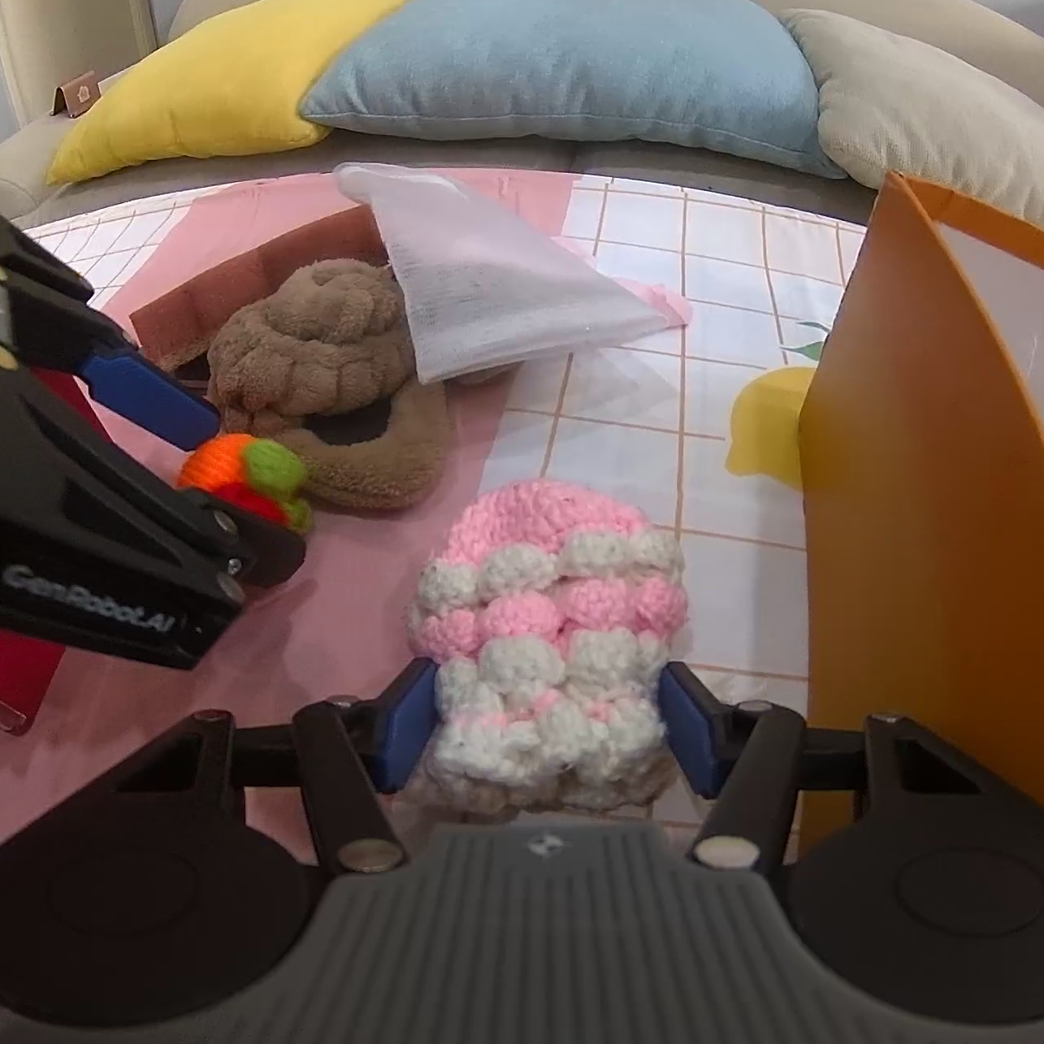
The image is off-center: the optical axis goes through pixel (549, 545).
Assuming the axes x right, y up, z forward, what is the location of the orange crocheted ball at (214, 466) in cm relative to the camera?
Answer:
(-9.8, 2.0, 16.0)
Determine the vector, in cm, from the camera's origin to the pink-and-white knitted toy, with components along x right, y up, z forward.
Answer:
(0.0, -1.7, 13.9)
